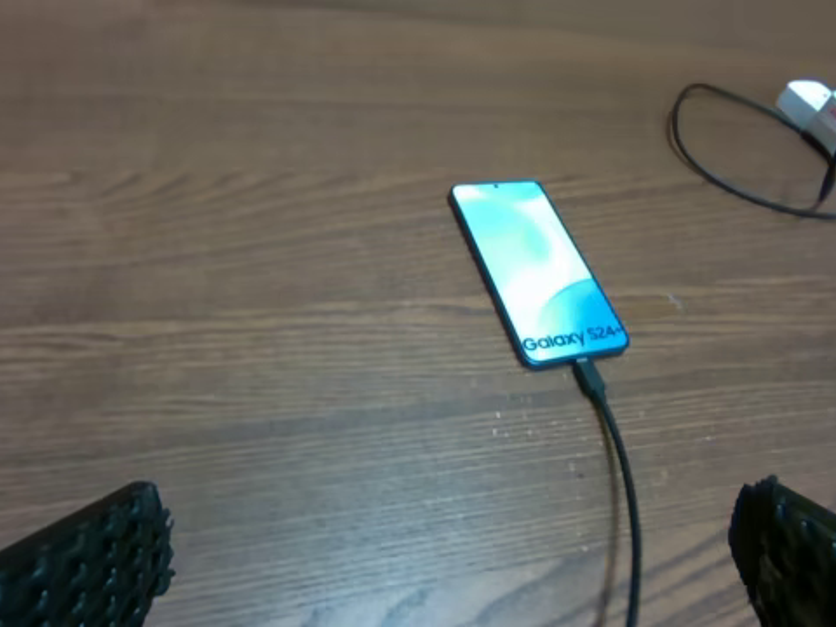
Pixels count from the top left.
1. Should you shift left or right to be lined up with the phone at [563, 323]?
It's right for the phone at [563, 323].
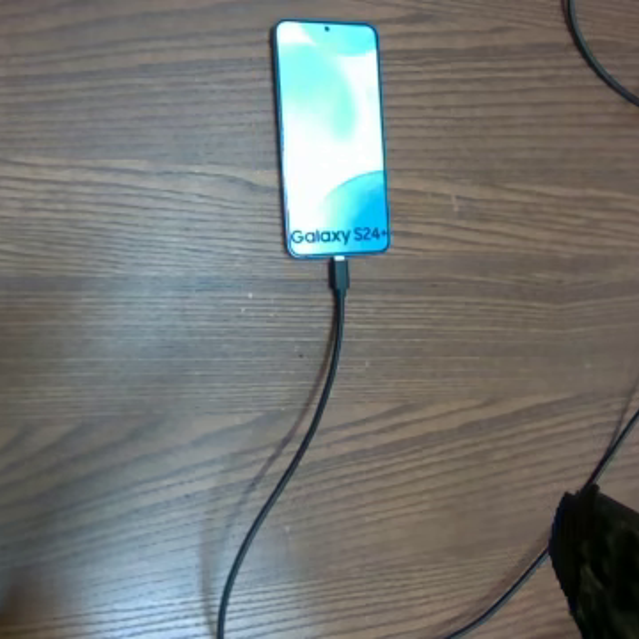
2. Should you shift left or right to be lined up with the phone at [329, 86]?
It's right for the phone at [329, 86].
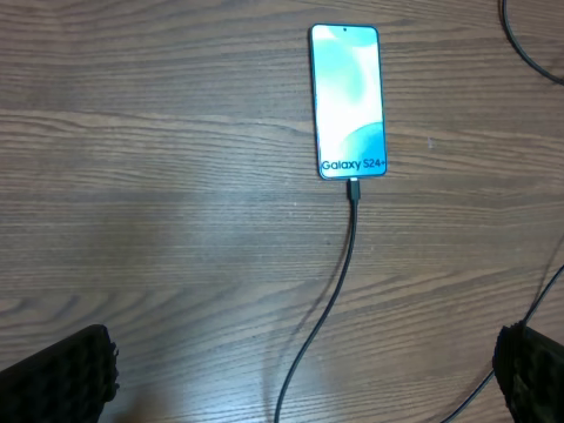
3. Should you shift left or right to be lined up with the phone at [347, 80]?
It's right for the phone at [347, 80].
